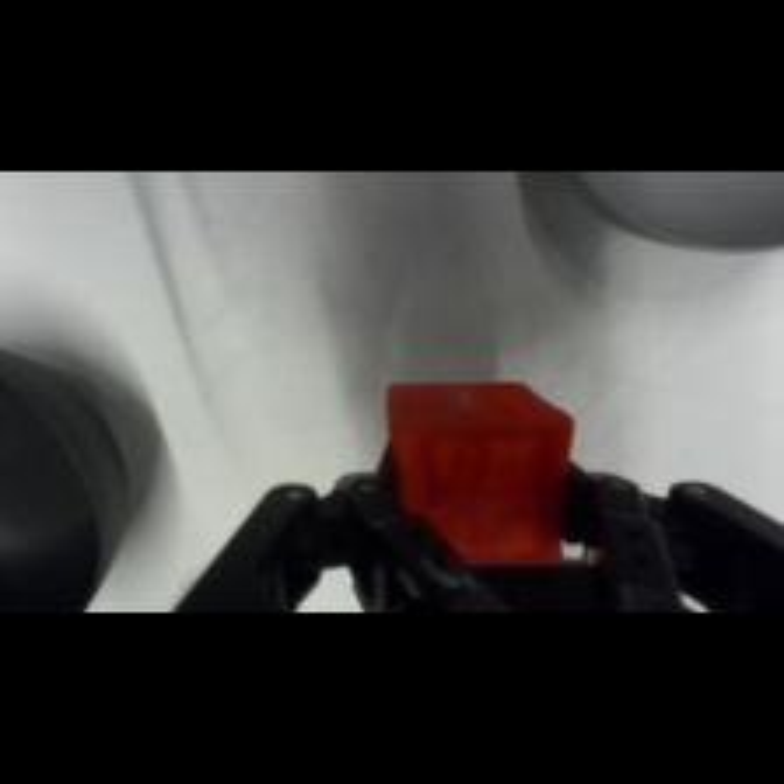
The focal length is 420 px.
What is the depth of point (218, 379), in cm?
24.0
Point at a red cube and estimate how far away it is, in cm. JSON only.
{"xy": [477, 463], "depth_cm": 12.9}
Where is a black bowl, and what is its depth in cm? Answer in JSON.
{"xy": [61, 474], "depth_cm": 25.6}
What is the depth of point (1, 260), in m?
0.228
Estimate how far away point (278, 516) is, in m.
0.102
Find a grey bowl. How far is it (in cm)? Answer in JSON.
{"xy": [673, 208], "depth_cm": 20.6}
